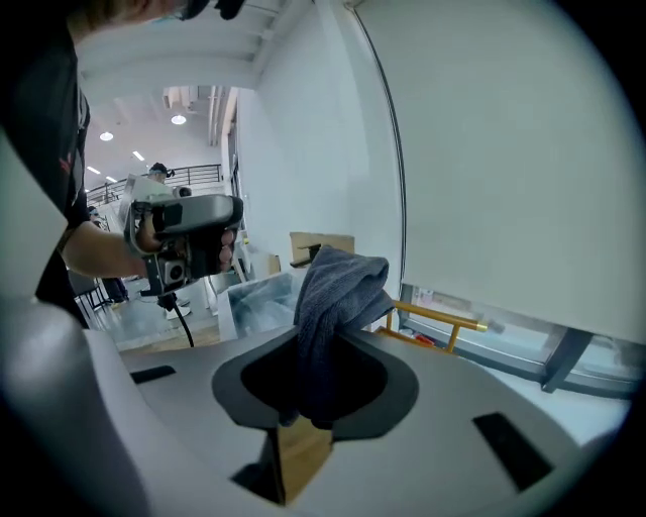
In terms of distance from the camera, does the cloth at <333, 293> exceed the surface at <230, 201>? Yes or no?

no

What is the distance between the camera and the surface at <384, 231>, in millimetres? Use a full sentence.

The surface at <384, 231> is at a depth of 628 millimetres.

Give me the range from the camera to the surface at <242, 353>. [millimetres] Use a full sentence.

The range from the camera to the surface at <242, 353> is 61 millimetres.

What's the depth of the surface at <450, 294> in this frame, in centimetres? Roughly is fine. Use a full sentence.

The surface at <450, 294> sits 50 centimetres from the camera.

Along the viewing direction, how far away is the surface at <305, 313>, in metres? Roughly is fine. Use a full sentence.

The surface at <305, 313> appears at a camera distance of 0.10 metres.

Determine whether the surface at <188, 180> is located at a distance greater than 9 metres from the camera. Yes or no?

no

